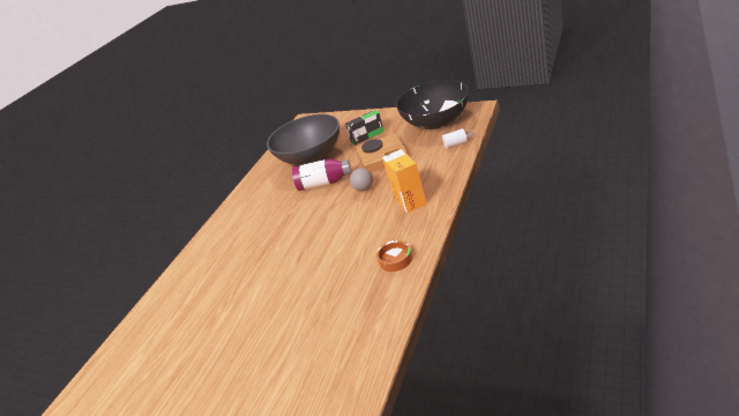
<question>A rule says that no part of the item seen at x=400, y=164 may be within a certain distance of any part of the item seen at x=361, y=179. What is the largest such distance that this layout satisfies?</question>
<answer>about 5.4 centimetres</answer>
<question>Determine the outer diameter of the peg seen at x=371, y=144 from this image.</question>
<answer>about 4.6 centimetres</answer>
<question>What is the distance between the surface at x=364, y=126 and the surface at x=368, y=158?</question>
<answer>about 12.2 centimetres</answer>
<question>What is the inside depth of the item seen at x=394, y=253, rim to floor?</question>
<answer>about 1.3 centimetres</answer>
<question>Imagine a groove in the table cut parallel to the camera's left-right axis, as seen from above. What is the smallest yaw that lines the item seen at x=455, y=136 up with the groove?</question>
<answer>about 11 degrees</answer>
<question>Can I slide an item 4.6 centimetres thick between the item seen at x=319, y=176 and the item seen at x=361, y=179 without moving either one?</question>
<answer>no</answer>
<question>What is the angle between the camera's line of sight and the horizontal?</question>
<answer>about 34 degrees</answer>
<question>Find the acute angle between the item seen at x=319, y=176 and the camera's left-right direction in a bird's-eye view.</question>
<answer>about 1 degree</answer>
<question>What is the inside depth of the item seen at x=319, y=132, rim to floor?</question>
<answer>about 6.4 centimetres</answer>
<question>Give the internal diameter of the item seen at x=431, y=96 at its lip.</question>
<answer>about 15.5 centimetres</answer>
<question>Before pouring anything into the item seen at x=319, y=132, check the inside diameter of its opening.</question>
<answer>about 15.7 centimetres</answer>
